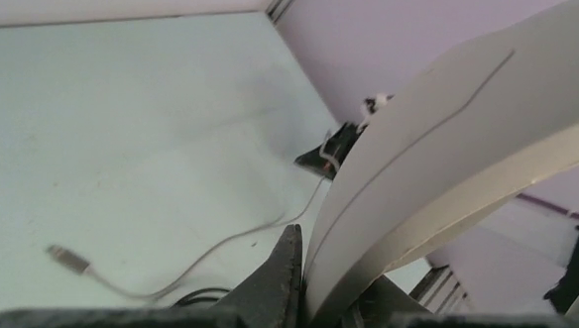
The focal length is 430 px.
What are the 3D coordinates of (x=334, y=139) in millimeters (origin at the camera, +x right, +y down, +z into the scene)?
(80, -43, 737)

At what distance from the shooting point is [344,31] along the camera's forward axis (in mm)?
949

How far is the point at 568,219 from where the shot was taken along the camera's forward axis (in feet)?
1.538

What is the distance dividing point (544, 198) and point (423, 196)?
84.9 cm

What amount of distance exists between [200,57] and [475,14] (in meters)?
0.519

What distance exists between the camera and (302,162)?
0.768 meters

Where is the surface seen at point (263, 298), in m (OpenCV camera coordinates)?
(-0.005, 0.026, 0.081)

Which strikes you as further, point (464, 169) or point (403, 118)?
point (403, 118)

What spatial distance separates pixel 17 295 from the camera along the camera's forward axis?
19.94 inches

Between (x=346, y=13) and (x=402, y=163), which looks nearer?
(x=402, y=163)

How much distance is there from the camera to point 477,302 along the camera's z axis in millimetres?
934

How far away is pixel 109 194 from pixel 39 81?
0.193m

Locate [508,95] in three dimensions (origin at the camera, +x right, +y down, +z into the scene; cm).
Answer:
(3.4, -1.1, 6.3)

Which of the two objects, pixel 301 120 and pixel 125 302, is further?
pixel 301 120

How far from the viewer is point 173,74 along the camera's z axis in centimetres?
78.5

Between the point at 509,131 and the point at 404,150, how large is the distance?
2.0 cm

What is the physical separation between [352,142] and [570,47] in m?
0.647

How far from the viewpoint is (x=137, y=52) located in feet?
2.510

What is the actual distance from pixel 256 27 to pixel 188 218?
1.672 feet

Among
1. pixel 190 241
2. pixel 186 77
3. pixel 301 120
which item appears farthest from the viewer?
pixel 301 120

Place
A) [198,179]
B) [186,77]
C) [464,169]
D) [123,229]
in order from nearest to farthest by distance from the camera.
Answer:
[464,169], [123,229], [198,179], [186,77]

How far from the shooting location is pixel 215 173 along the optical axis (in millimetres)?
733

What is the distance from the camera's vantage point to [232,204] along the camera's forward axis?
72.2cm
